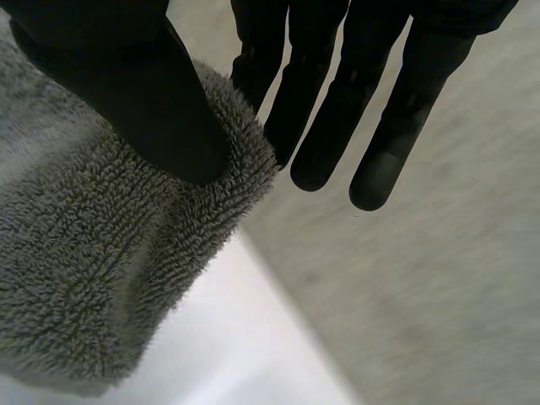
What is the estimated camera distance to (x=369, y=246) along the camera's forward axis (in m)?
0.631

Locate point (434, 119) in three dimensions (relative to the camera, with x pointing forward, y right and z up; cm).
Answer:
(59.5, 30.2, 14.5)

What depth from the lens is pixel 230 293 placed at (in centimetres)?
47.9

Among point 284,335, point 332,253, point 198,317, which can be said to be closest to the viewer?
point 198,317

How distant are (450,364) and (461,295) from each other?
12.1 centimetres

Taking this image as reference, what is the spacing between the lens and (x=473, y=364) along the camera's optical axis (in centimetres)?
55.2

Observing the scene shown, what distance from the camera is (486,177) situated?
22.05 inches

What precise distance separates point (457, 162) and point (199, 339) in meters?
0.510

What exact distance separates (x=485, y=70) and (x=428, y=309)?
1.404ft

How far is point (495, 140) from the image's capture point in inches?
21.94

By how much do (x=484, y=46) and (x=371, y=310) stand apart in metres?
0.510

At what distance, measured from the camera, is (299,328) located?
22.40 inches

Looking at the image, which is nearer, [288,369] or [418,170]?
[288,369]

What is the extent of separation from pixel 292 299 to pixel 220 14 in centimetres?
67.6

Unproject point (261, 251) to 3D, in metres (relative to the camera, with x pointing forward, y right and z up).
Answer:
(0.679, -0.010, -0.106)

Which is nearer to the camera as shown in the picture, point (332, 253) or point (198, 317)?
point (198, 317)

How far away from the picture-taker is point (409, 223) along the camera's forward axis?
60.5cm

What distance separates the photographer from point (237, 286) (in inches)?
19.86

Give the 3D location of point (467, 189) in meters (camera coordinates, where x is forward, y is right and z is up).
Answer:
(0.571, 0.346, 0.018)

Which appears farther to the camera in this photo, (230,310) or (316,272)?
(316,272)

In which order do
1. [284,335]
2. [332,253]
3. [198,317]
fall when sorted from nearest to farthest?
[198,317]
[284,335]
[332,253]

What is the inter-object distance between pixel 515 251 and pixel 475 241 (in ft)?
0.189

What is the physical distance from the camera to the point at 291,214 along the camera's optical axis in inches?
27.51
